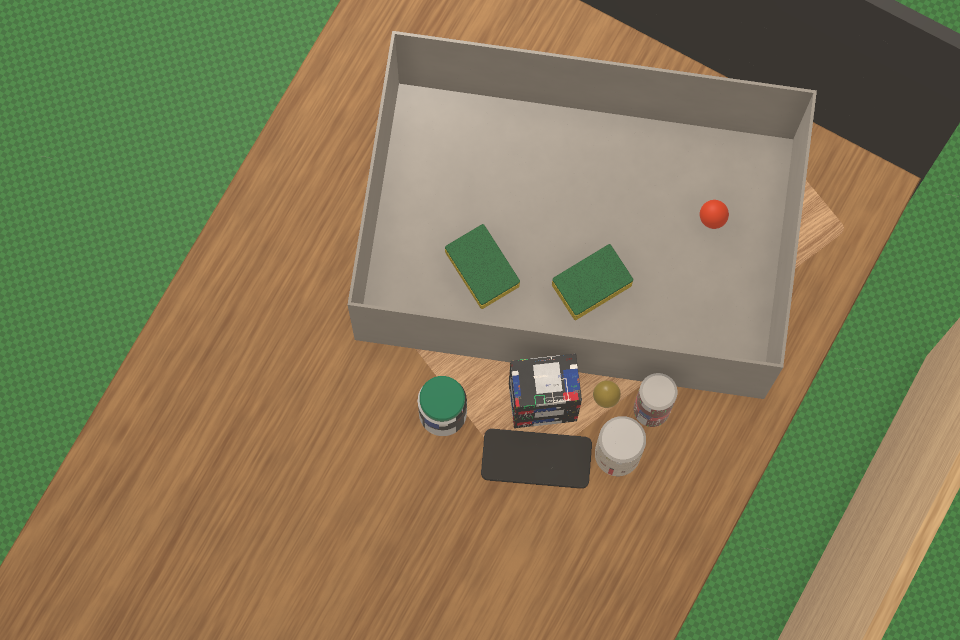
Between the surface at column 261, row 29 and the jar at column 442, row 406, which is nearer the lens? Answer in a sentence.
Weighing the jar at column 442, row 406 against the surface at column 261, row 29 for camera distance, the nearer is the jar at column 442, row 406.

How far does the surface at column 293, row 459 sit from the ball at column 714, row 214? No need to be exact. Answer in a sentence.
The vector from the ball at column 714, row 214 to the surface at column 293, row 459 has a length of 2ft.

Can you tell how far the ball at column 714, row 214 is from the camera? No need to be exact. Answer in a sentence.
The depth of the ball at column 714, row 214 is 12ft.

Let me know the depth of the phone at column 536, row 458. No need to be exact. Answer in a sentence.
The range from the camera to the phone at column 536, row 458 is 12ft.

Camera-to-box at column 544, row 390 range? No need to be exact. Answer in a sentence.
From the lens, the box at column 544, row 390 is about 11ft away.

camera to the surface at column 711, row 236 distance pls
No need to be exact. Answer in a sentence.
Measured from the camera, the surface at column 711, row 236 is 12ft away.

